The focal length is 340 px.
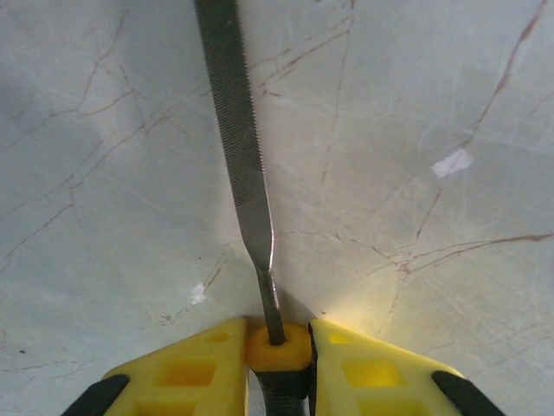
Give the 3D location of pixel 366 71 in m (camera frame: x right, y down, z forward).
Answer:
(0.017, -0.025, 0.062)

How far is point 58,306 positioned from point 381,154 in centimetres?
9.6

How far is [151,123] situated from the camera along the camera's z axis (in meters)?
0.070

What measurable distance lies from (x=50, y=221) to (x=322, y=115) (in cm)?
7.1

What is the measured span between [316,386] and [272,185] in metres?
0.044

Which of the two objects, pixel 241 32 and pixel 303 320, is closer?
pixel 241 32

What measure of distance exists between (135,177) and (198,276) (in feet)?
0.095

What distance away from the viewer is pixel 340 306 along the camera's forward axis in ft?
0.280

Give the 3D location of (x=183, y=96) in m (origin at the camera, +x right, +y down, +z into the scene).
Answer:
(-0.018, -0.022, 0.067)

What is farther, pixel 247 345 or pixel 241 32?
pixel 247 345

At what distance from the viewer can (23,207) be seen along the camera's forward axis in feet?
0.273

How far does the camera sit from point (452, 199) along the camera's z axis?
7.0 centimetres

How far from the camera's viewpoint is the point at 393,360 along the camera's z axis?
68mm

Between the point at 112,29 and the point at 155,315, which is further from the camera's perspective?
the point at 155,315

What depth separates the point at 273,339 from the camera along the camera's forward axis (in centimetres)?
8.5

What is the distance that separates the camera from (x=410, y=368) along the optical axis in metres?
0.064

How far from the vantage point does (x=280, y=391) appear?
84mm
